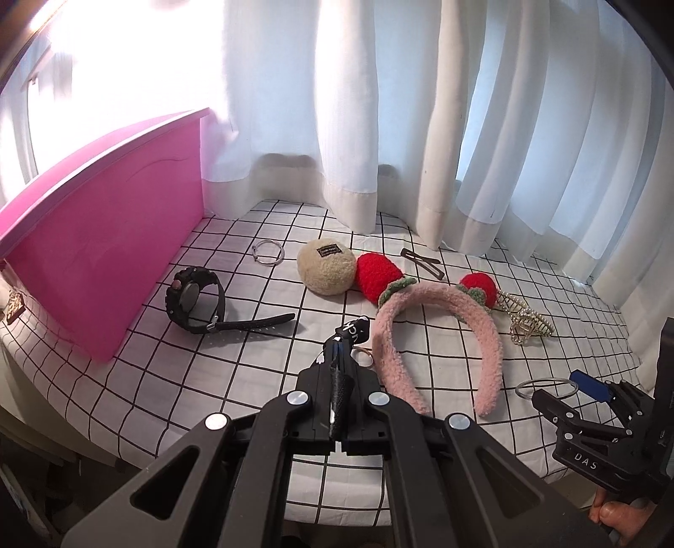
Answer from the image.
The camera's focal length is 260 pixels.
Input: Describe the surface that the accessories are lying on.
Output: A white cloth with a black grid pattern.
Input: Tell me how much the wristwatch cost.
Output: I can't tell the watch's price from the photo.
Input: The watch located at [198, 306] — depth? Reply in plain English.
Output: The distance from the camera to the watch located at [198, 306] is 26.0 cm.
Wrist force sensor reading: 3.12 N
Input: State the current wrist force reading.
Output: 3.12 N
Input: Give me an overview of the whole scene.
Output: Several accessories, including a black watch, a fuzzy pink headband with red decorations, a hair clip and some metal rings, are spread out on a white cloth with a black grid. A bright pink bin stands on the left and pale curtains hang behind. Black gripper parts fill the foreground, and a hand is partly visible at the lower right.
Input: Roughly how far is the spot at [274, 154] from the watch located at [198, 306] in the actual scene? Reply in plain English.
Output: As the crow flies, the spot at [274, 154] to the watch located at [198, 306] is 27.8 cm.
